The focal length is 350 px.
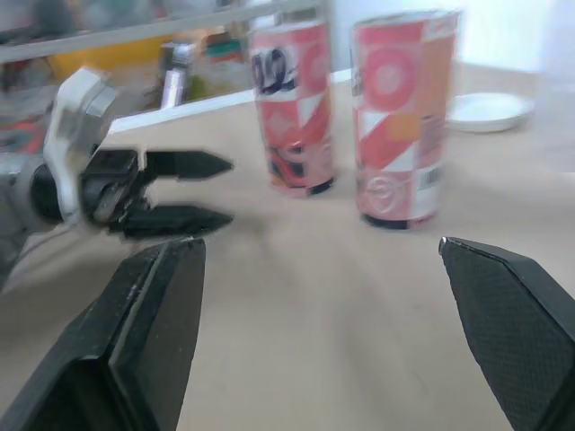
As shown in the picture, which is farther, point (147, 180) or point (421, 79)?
point (147, 180)

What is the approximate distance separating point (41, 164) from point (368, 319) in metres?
0.245

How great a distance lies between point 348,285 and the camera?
0.244 meters

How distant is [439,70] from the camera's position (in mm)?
215

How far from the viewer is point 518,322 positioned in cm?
6.8

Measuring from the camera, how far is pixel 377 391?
0.173 m

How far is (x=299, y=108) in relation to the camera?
0.962 ft

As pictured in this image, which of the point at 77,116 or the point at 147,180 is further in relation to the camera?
the point at 147,180

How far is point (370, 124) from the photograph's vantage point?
238 mm

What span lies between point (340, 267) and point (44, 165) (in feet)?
0.728

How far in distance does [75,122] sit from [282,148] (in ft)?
0.528

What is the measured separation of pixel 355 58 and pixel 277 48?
71 mm

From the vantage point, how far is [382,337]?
201mm

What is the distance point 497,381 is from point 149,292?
75 millimetres

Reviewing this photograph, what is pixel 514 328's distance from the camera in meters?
0.069

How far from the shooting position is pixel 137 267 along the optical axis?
2.83 inches

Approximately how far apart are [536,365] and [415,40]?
19.1 centimetres

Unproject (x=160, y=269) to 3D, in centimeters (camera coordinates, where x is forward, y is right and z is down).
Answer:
(7.1, -2.6, 1.1)

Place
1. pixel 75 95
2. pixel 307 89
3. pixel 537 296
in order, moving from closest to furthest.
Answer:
pixel 537 296 → pixel 75 95 → pixel 307 89

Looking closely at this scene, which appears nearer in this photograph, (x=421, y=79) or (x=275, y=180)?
(x=421, y=79)

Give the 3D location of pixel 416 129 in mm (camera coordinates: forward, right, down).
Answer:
(229, 84, -57)

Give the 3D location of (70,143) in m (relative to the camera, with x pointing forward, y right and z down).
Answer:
(0.222, -0.139, -0.047)

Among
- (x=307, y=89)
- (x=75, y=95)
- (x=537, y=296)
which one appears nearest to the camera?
(x=537, y=296)
